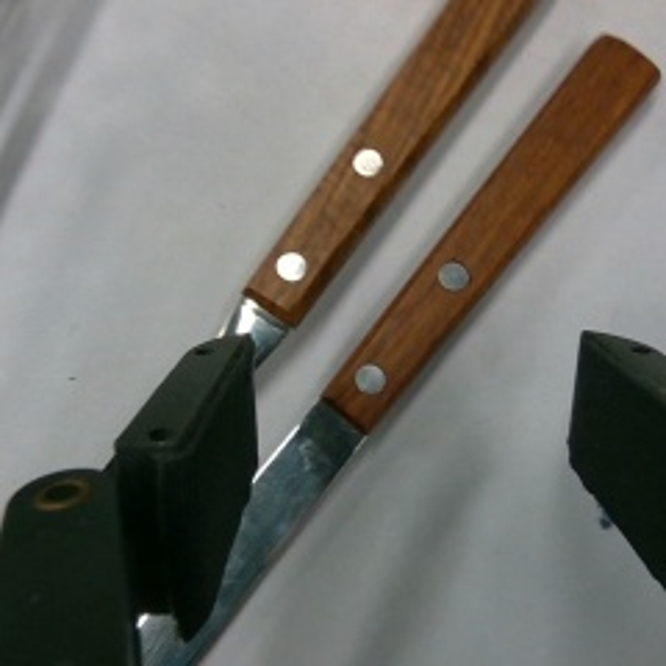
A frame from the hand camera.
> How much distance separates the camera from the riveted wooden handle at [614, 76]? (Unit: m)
0.12 m.
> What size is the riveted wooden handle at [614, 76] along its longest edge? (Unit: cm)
9 cm.
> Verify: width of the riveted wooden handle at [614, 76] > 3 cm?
No.
